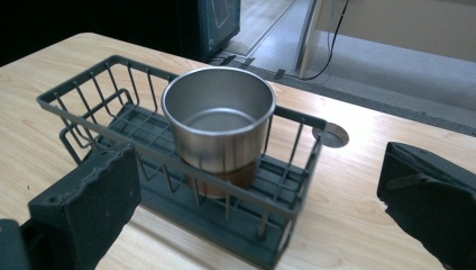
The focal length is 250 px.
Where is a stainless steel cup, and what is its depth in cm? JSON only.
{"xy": [219, 99], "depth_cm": 21.4}
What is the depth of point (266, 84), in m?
0.18
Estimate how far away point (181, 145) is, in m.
0.16
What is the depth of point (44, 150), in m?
0.30
